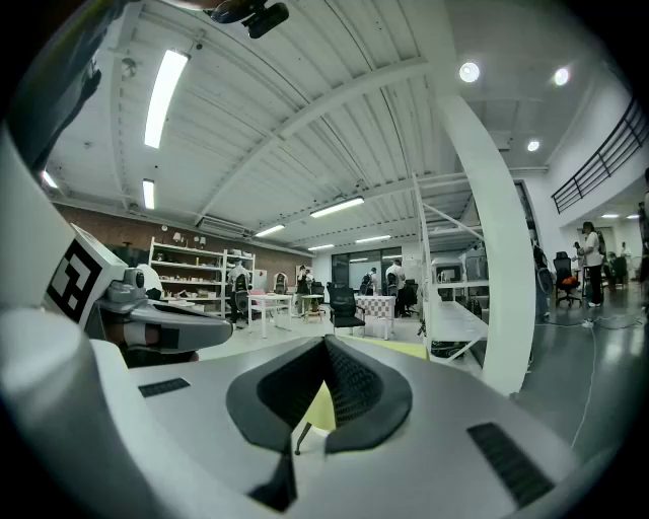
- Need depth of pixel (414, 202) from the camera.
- Pixel (414, 202) sits about 3232 mm away.
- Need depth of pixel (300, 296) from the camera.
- Pixel (300, 296) sits about 4212 mm away.
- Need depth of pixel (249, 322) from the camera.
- Pixel (249, 322) sits about 2880 mm away.
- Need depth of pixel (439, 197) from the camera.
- Pixel (439, 197) sits about 1246 mm away.
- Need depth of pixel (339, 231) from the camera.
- Pixel (339, 231) sits about 5332 mm away.
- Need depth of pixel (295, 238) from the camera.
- Pixel (295, 238) sits about 5805 mm away.
